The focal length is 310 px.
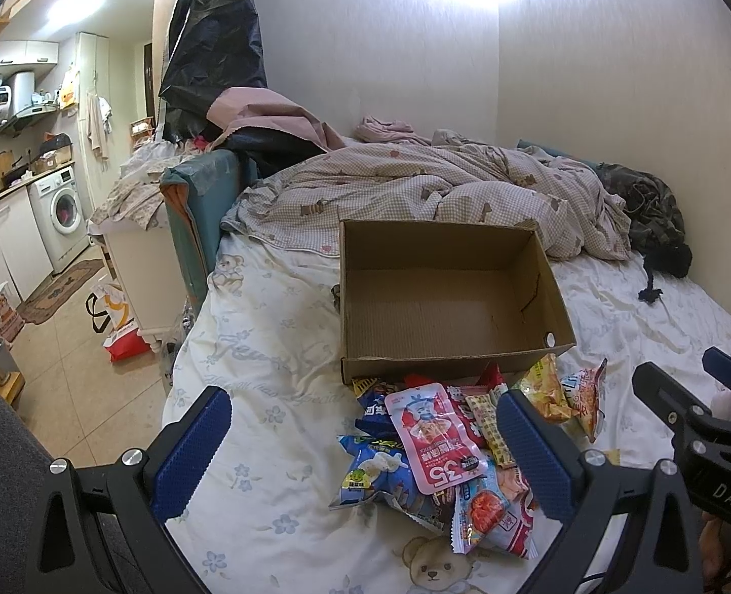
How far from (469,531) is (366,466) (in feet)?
0.324

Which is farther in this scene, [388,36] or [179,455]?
[388,36]

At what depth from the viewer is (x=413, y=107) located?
159.4 centimetres

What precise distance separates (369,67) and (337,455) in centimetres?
185.9

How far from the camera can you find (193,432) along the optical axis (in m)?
0.076

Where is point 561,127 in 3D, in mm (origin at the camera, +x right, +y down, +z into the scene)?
(1025, -887, 1221)

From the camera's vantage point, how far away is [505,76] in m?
1.451

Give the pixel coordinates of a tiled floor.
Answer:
(67, 381)

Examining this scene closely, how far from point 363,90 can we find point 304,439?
179.5 cm

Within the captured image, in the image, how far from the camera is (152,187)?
679mm

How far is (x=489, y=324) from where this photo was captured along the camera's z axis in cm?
43.1

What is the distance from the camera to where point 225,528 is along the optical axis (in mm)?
204

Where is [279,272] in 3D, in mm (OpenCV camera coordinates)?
(-170, -49, 600)

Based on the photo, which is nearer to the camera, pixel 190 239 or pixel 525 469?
pixel 525 469

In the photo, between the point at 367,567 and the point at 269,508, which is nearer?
the point at 367,567

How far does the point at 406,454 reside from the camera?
0.771ft

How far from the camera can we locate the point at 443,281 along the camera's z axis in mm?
466

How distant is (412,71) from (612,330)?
68.46 inches

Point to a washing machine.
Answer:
[65, 214]
